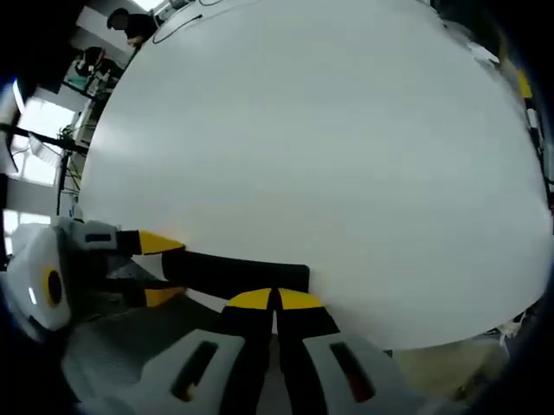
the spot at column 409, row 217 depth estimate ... 0.109 meters
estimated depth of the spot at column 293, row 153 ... 0.141 meters
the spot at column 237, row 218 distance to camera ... 0.151 meters
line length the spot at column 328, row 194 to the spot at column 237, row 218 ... 0.076 meters
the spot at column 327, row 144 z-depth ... 0.133 meters
